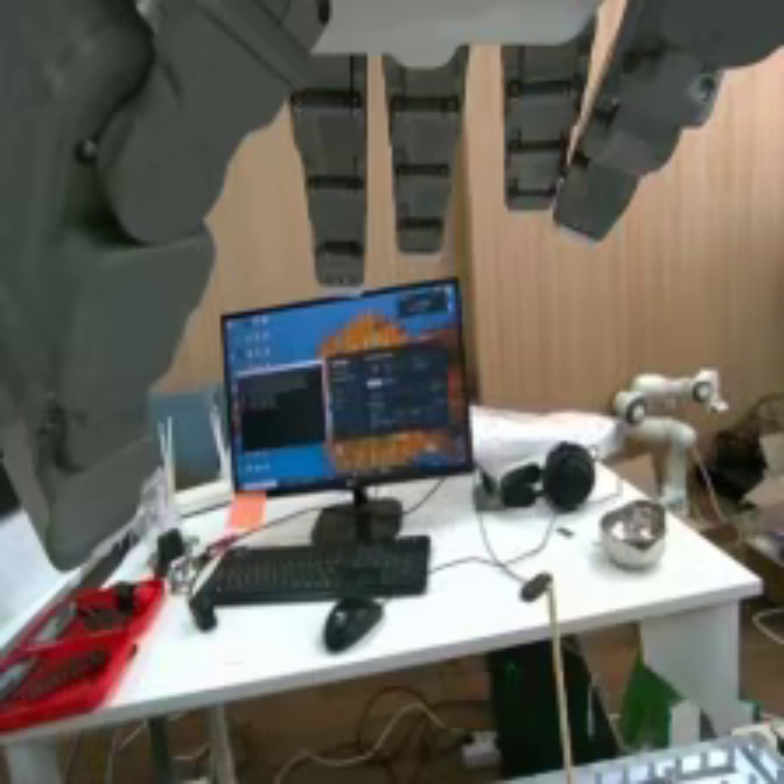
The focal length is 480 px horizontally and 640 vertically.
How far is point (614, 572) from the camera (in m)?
0.817
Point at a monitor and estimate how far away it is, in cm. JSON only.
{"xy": [355, 393], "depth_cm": 106.8}
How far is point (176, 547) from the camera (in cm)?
106.3
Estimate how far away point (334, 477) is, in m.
1.074
